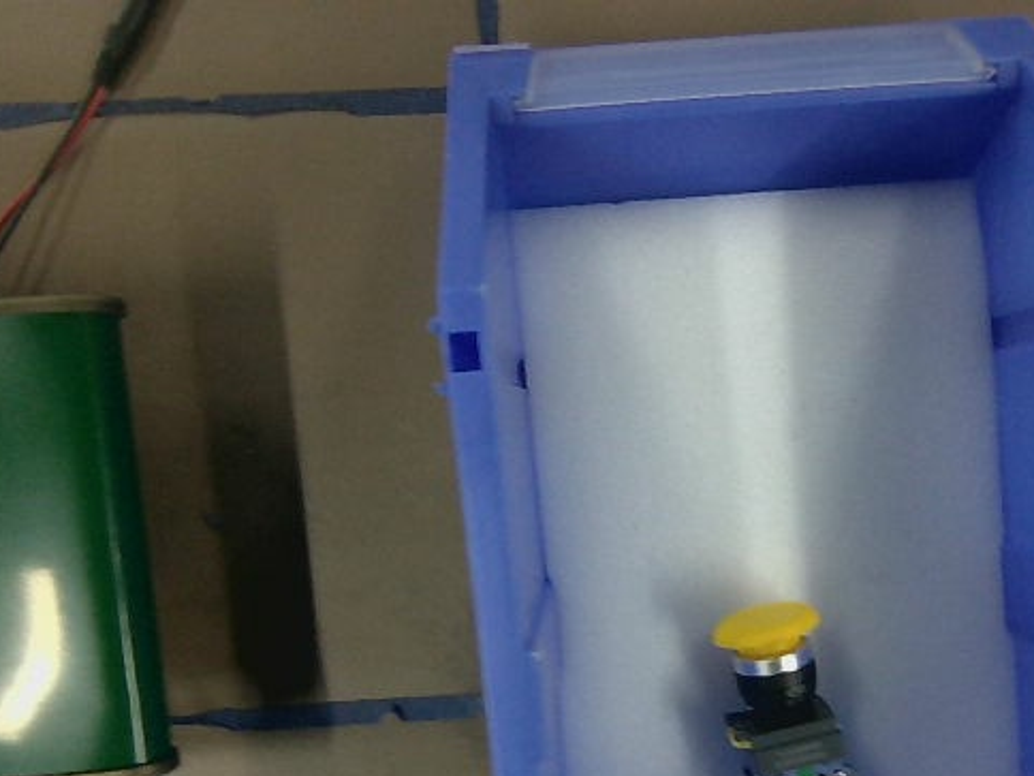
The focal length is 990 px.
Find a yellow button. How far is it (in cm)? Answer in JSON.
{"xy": [759, 631], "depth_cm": 35.6}
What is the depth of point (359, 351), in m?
0.392
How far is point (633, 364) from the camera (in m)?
0.367
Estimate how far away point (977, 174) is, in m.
0.364
